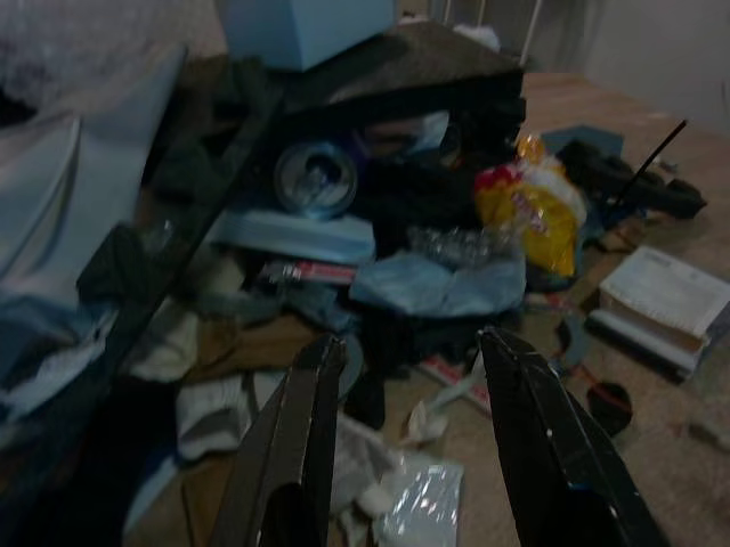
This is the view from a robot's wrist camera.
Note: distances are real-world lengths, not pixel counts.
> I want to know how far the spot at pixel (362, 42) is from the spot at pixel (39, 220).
A straight line from the spot at pixel (362, 42) to the spot at pixel (39, 220) would be 0.226m long.
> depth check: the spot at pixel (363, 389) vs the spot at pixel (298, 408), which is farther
Of the spot at pixel (363, 389) and the spot at pixel (298, 408), the one sitting further away is the spot at pixel (363, 389).
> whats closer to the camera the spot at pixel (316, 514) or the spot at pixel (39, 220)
Between the spot at pixel (316, 514) and the spot at pixel (39, 220), the one closer to the camera is the spot at pixel (316, 514).
